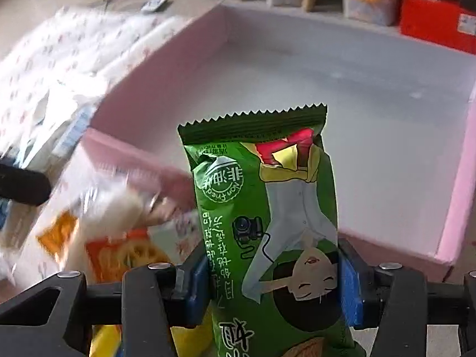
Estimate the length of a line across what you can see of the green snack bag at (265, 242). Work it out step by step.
Actual span ~ 3.8 cm
Edge pixels: (207, 252), (337, 232)
Span in pixels = sqrt((337 - 207)**2 + (252 - 232)**2) = 132 px
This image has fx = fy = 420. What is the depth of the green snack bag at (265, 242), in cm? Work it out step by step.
Distance from the camera = focal length * actual span / span in pixels = 420 * 3.8 / 132 = 12.1 cm
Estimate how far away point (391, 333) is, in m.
0.07
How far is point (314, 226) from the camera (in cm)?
11.8
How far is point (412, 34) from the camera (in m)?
1.00
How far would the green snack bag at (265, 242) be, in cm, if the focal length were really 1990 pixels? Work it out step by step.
Distance from the camera = focal length * actual span / span in pixels = 1990 * 3.8 / 132 = 57.3 cm
